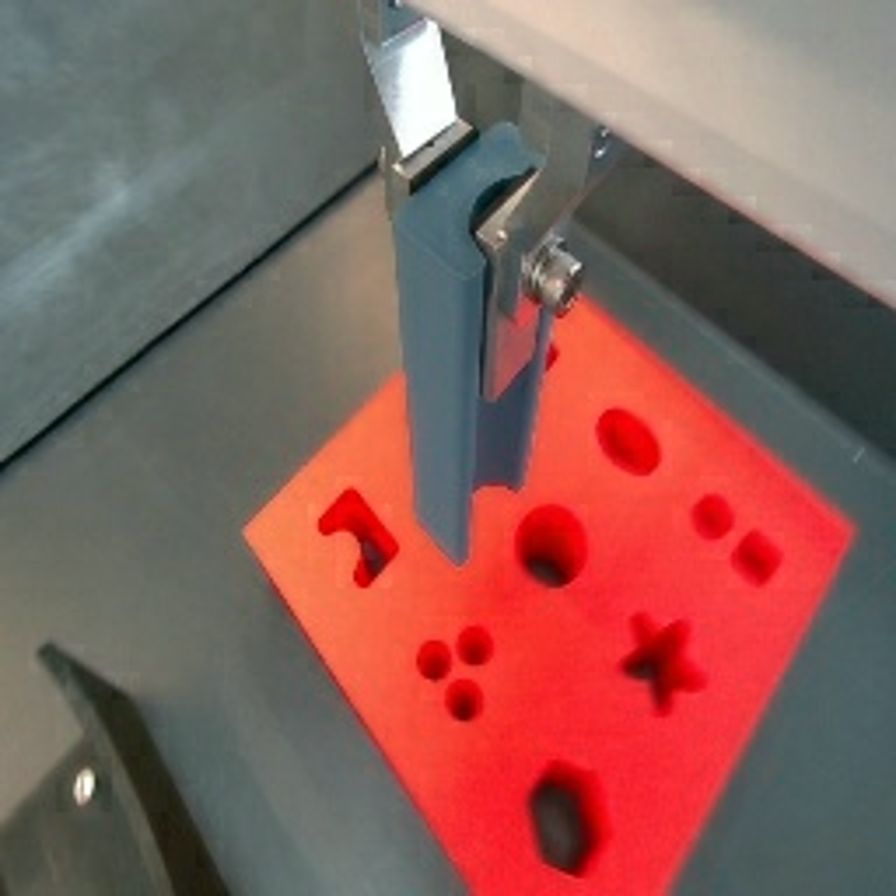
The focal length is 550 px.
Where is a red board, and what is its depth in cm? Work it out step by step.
Pixel: (617, 631)
Endpoints: (395, 767), (734, 428)
Apparent size = sqrt((734 - 395)^2 + (767 - 428)^2) = 479 px
Real size ≈ 22.8 cm
Distance = focal length * real size / apparent size = 550 * 22.8 / 479 = 26.2 cm
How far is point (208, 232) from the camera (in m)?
0.423
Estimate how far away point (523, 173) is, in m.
0.125
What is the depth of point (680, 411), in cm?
31.3
